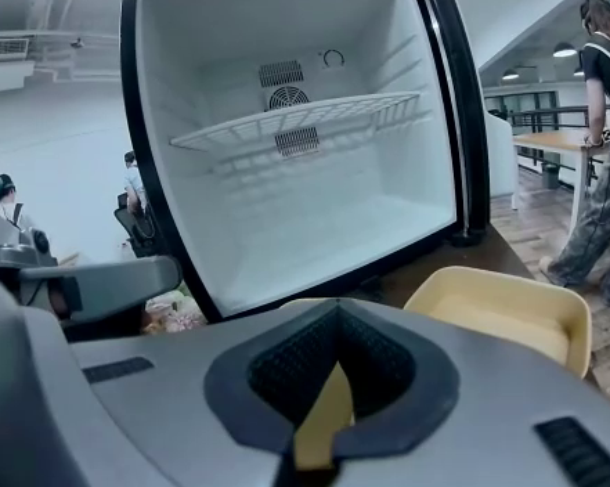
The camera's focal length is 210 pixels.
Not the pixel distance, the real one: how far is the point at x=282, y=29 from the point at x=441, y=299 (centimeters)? 49.6 centimetres
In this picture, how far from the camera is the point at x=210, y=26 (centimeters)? 20.7 centimetres
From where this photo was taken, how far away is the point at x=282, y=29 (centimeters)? 25.4 centimetres
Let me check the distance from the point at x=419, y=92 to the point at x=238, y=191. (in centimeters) 38.3 centimetres
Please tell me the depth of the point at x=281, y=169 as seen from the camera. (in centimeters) 42.0 centimetres
